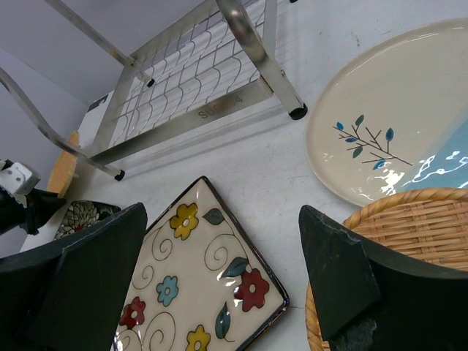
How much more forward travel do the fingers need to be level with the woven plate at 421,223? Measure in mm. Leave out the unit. 26
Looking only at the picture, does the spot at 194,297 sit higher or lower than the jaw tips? lower
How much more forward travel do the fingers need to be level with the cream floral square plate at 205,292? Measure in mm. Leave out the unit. 18
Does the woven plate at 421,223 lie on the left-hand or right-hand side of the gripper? right
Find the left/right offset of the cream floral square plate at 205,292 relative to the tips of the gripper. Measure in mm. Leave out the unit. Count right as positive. -24
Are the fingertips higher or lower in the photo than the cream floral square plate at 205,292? higher
